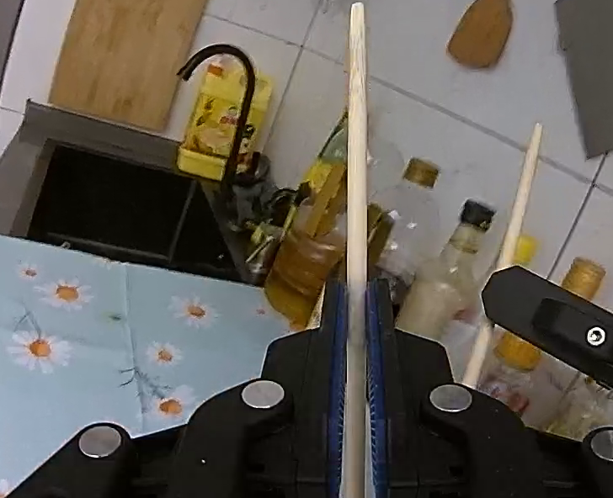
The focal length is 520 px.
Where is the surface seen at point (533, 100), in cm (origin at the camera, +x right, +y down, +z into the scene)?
(23.5, -15.0, 48.8)

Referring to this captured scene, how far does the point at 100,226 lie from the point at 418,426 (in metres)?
1.02

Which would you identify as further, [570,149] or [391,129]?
[391,129]

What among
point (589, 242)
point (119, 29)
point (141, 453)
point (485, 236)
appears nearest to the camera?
point (141, 453)

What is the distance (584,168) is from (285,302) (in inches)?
16.03

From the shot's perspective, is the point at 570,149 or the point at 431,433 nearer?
the point at 431,433

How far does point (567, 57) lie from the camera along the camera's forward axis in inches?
17.26

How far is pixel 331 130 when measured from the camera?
88.4 cm

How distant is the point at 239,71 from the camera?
1.00 m

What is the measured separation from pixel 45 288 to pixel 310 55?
0.72 metres

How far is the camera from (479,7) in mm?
559

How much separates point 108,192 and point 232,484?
1.00 metres

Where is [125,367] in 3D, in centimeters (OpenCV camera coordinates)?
(-17.5, 11.8, 47.3)

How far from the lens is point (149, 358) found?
1.637 ft

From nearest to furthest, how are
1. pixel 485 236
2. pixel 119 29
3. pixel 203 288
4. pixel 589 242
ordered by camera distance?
pixel 589 242 < pixel 485 236 < pixel 203 288 < pixel 119 29

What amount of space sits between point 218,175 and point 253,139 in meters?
0.10

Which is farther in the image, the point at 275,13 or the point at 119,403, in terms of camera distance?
the point at 275,13

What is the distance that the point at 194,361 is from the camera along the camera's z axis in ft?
1.72

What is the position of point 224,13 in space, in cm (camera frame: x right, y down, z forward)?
(-17.7, -47.5, 97.7)

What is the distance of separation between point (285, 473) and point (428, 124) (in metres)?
0.62

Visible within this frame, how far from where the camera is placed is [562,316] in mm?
134

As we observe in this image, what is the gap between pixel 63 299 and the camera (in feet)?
1.71

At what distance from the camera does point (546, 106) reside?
18.51 inches
